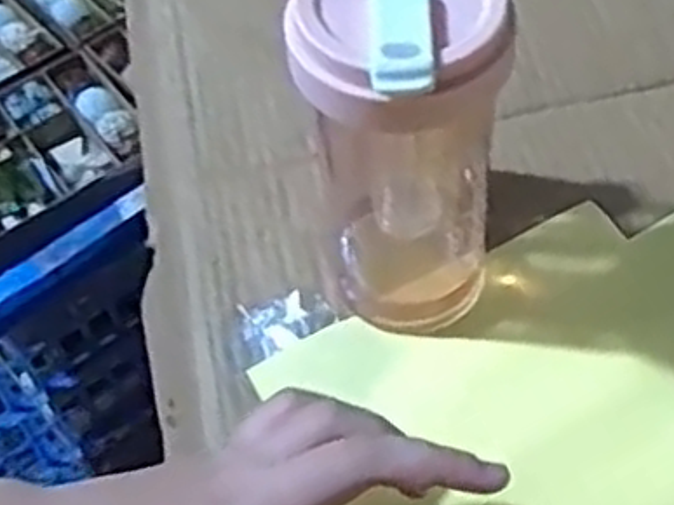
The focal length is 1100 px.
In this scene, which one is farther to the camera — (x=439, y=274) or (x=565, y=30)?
(x=565, y=30)

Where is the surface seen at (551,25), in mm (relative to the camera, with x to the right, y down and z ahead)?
(122, -130, 612)

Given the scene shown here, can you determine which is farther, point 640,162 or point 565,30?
point 565,30

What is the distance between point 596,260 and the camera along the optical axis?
1.711 ft

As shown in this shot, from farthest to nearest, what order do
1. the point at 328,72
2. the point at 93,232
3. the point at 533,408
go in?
the point at 93,232
the point at 533,408
the point at 328,72

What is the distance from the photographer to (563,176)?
1.807ft

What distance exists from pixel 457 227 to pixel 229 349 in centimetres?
12.4

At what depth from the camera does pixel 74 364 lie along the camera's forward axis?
1.108 meters

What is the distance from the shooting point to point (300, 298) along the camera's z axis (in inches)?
20.78

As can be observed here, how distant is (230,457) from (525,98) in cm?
27.5

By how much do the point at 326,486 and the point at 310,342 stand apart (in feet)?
0.453

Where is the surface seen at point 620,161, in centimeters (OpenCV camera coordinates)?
(14.6, -4.7, 55.3)

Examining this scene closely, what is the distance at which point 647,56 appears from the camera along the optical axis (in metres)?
0.593

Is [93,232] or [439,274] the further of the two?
[93,232]

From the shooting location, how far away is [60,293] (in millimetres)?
1013

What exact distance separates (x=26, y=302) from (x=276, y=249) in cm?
50.0

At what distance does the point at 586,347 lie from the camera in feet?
1.610

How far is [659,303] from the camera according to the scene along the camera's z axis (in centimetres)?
49.9

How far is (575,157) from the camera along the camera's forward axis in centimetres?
55.7

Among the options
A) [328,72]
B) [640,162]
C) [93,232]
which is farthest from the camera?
[93,232]

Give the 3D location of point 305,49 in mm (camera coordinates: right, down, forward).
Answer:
(-11, -71, 386)

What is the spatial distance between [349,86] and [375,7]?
0.034 metres

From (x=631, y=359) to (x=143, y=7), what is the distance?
1.183 feet
